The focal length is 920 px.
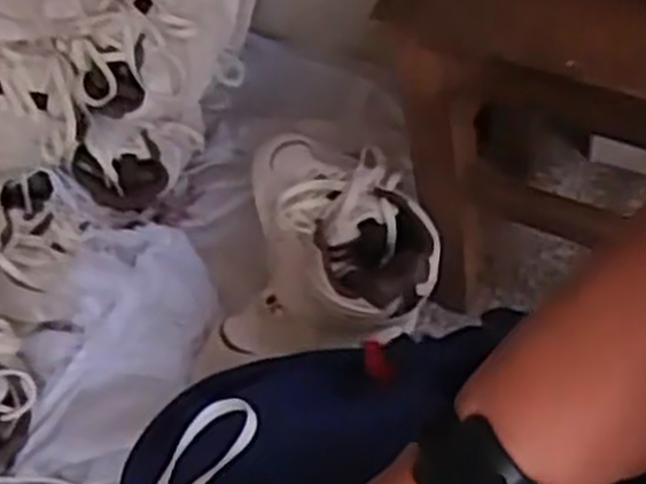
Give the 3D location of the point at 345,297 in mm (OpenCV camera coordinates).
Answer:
(22, 46, 757)

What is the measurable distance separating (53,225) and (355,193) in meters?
0.386

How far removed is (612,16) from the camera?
0.572 metres

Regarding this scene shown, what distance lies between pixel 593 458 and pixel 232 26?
730mm

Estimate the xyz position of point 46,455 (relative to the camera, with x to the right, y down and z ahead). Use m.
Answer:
(-0.259, 0.206, 0.925)

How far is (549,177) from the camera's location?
1.005 m

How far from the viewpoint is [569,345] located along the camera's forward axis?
1.098 feet

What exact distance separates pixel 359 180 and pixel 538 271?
28.2cm

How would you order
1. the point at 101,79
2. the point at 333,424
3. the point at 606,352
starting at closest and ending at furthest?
the point at 606,352 → the point at 333,424 → the point at 101,79

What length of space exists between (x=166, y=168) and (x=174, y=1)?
6.97 inches

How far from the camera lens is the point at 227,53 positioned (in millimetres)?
961

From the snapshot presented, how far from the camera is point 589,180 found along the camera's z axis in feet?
3.247

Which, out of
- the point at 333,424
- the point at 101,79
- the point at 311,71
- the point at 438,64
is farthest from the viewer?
the point at 311,71

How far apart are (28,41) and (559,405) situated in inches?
26.16

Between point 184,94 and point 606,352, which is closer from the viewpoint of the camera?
point 606,352

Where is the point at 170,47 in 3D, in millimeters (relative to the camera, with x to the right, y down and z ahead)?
(-138, -182, 899)

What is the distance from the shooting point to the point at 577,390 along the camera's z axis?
1.094ft

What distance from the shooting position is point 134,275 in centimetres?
94.3

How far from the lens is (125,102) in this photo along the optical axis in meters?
0.912

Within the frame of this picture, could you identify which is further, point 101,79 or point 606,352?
point 101,79

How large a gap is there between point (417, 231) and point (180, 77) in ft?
0.987

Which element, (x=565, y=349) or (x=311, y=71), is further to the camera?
(x=311, y=71)

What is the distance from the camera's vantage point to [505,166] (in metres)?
0.998
